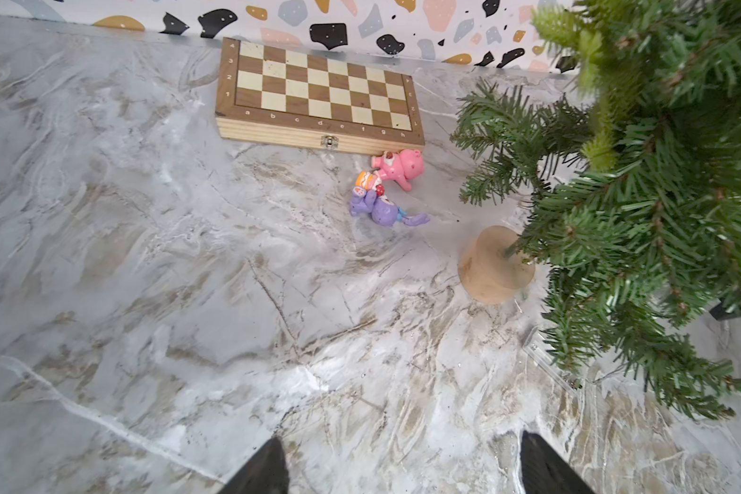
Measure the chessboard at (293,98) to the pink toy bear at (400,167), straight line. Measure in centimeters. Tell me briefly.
Going straight from the chessboard at (293,98) to the pink toy bear at (400,167) covers 14.4 cm.
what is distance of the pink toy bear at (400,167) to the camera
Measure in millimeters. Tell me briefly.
The camera is separated from the pink toy bear at (400,167) by 392 mm.
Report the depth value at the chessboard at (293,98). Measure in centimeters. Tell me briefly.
The camera sees the chessboard at (293,98) at a depth of 37.1 cm.
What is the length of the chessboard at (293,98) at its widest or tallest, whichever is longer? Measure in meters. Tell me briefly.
The maximum extent of the chessboard at (293,98) is roughly 0.236 m.
